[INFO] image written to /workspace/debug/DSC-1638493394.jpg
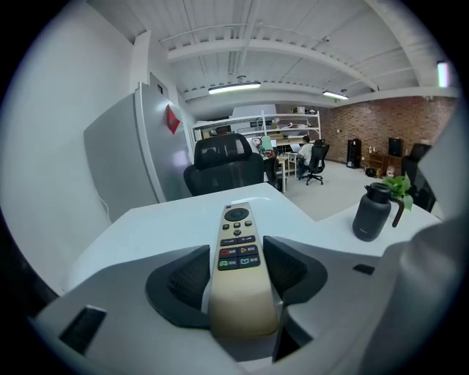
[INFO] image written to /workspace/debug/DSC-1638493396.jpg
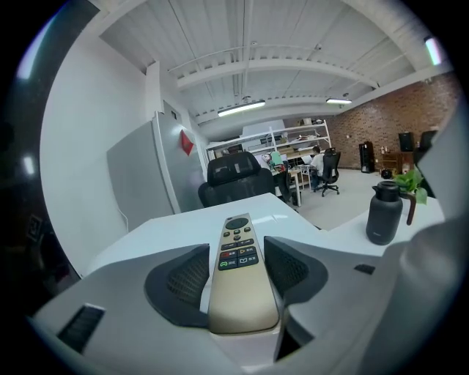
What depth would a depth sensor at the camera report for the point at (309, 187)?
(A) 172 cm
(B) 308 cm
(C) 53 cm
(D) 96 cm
B
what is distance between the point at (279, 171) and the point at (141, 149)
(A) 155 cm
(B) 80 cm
A
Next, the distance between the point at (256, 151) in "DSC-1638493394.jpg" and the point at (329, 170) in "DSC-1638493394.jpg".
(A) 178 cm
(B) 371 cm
B
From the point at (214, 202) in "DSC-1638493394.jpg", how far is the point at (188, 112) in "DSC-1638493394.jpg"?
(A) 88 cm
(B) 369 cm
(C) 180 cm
B
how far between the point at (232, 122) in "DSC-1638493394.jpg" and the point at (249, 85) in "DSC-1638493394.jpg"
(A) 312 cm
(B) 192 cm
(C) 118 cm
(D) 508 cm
C
